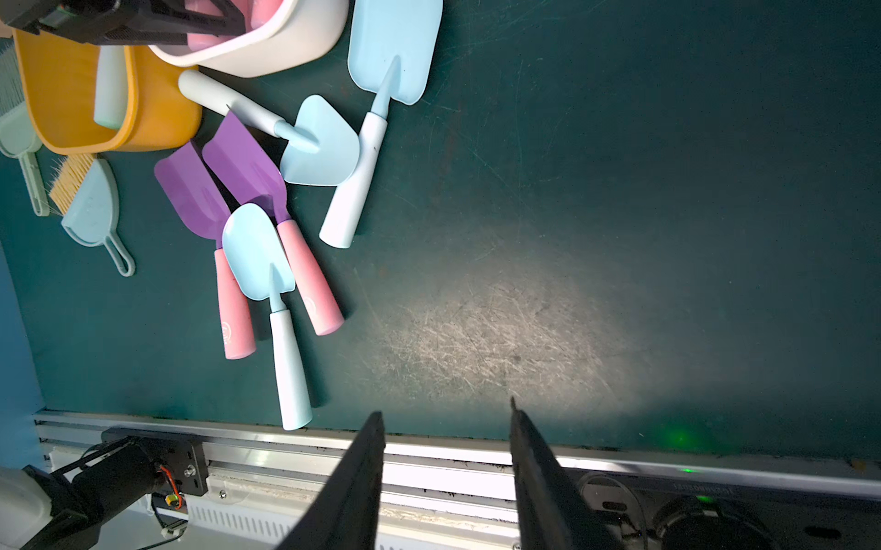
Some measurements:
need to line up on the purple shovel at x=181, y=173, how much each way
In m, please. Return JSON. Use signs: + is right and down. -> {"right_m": -0.260, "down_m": -0.023}
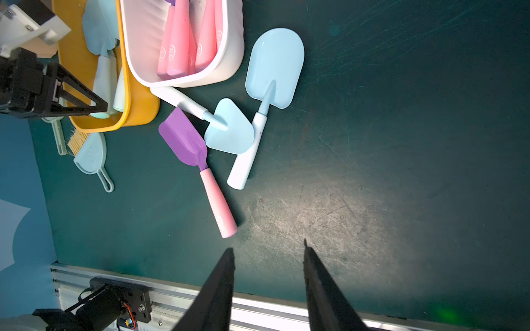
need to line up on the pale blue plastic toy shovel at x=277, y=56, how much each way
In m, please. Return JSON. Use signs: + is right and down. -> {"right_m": 0.013, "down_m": -0.089}
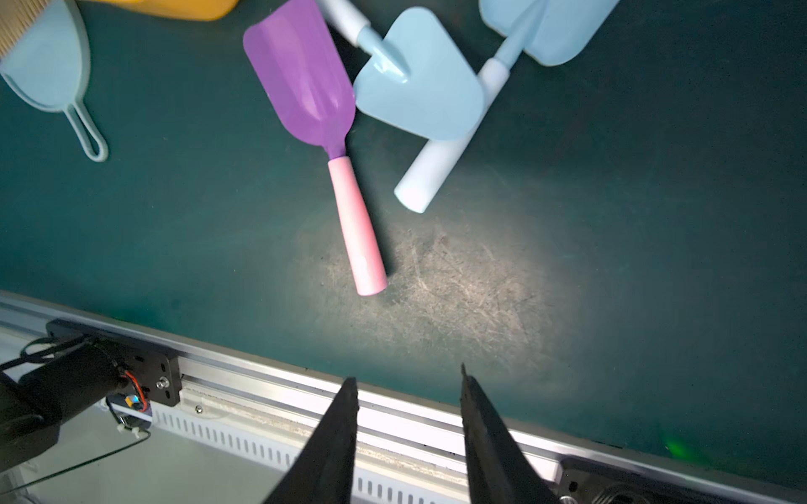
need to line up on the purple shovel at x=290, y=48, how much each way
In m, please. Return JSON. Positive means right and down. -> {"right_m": -0.082, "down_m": -0.112}
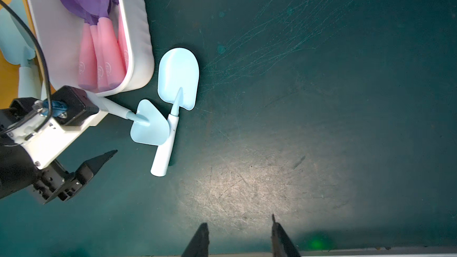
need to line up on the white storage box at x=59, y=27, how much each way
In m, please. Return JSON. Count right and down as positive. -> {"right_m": -0.290, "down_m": -0.107}
